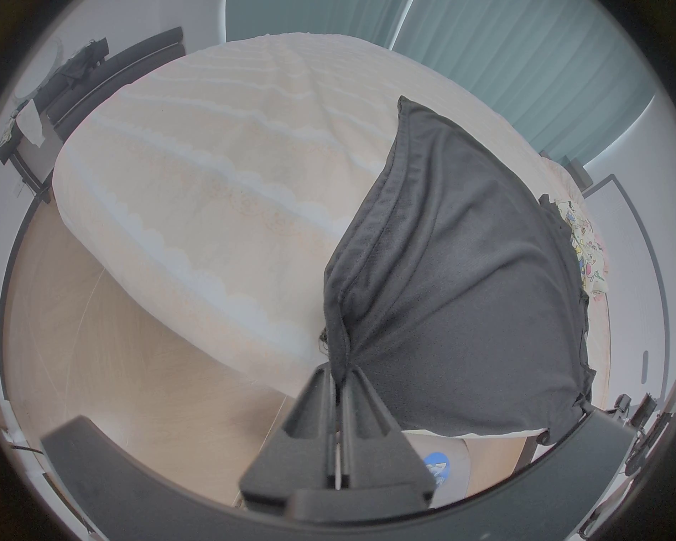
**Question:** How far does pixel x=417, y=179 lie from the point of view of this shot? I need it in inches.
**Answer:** about 6.1 in

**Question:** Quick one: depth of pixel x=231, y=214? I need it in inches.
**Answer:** about 4.3 in

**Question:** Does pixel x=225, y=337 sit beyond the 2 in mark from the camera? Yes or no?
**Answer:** yes

